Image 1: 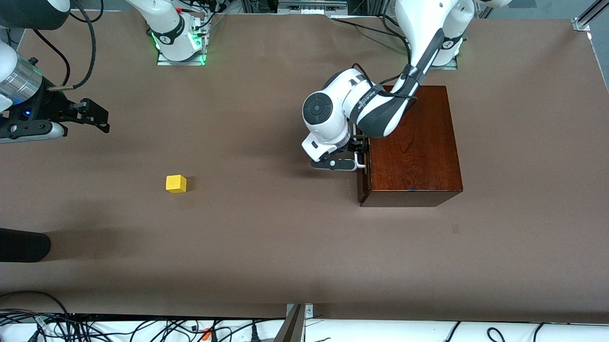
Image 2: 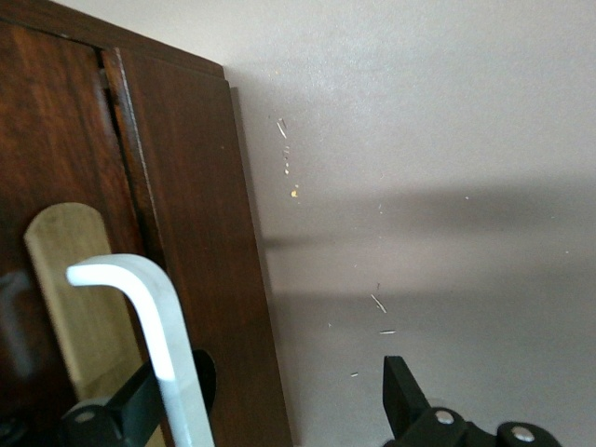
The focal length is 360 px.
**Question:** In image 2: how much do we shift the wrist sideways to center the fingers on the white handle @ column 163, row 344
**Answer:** The side-to-side move that centers the gripper on the white handle @ column 163, row 344 is 1.4in left.

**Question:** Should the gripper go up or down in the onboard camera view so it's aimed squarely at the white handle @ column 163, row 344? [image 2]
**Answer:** For pointing at the white handle @ column 163, row 344, the required shift in the wrist image is up.

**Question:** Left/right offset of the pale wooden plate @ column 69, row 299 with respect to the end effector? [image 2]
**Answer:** Measured sideways from the fingers, the position of the pale wooden plate @ column 69, row 299 is 2.8in left.

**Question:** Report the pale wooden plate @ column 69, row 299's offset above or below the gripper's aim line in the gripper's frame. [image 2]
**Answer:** In the eye-in-hand camera, the up/down gap between the gripper's aim and the pale wooden plate @ column 69, row 299 is 1.6in up.

